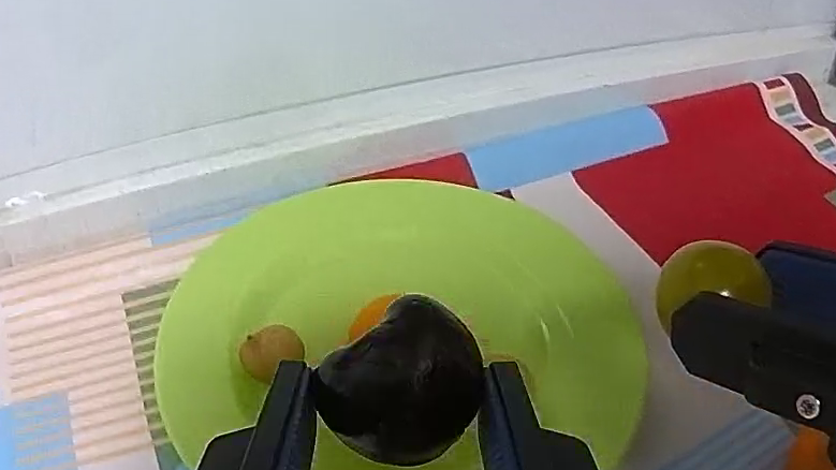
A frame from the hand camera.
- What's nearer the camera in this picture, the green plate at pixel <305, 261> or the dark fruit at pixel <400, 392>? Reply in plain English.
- Between the green plate at pixel <305, 261> and the dark fruit at pixel <400, 392>, the lens is nearest to the dark fruit.
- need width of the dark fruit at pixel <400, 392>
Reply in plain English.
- The real-world width of the dark fruit at pixel <400, 392> is close to 1.1 inches.
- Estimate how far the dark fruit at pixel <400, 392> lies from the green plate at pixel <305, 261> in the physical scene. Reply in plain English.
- Going straight from the green plate at pixel <305, 261> to the dark fruit at pixel <400, 392> covers 9.1 inches.
